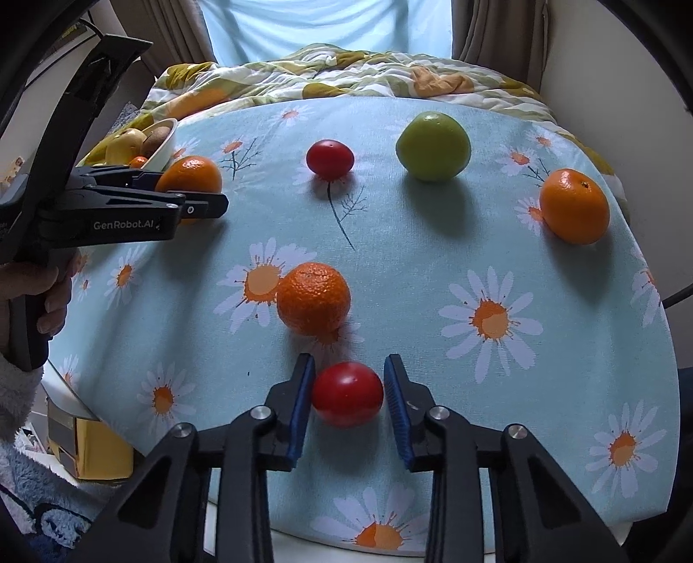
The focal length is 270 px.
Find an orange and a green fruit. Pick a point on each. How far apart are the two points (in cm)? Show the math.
Orange: pixel (314, 298), depth: about 11.5 cm
Green fruit: pixel (434, 147), depth: about 14.3 cm
Offset in the image plane: about 11.8 cm
Depth offset = 14.3 - 11.5 = 2.8 cm
Total distance = sqrt(offset in the image plane^2 + depth offset^2) = sqrt(11.8^2 + 2.8^2) = 12.1 cm
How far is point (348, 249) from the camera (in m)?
0.160
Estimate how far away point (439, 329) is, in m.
0.133
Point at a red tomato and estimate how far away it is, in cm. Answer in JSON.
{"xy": [347, 392], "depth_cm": 10.0}
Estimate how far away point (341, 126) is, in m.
0.223
